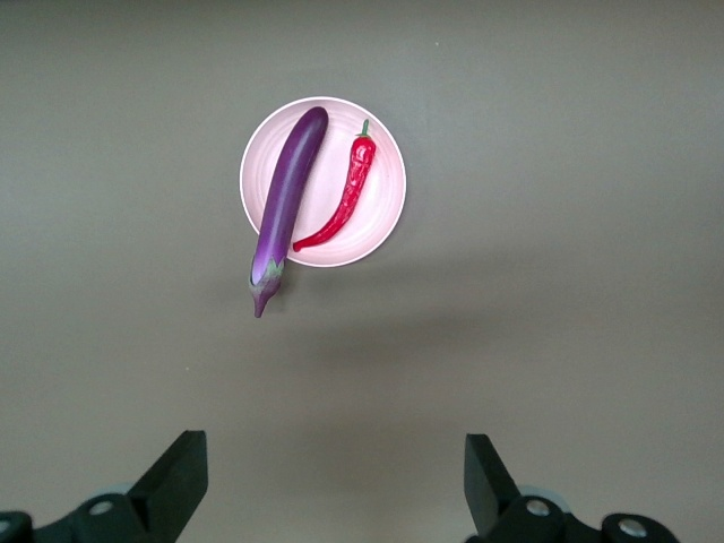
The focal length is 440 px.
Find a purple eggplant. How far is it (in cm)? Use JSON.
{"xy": [300, 149], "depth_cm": 49.3}
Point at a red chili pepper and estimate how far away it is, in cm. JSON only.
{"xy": [363, 146], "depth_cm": 51.0}
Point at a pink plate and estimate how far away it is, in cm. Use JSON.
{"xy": [373, 221], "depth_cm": 54.0}
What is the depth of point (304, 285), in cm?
56.8
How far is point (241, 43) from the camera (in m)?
0.52
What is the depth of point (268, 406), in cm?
60.1
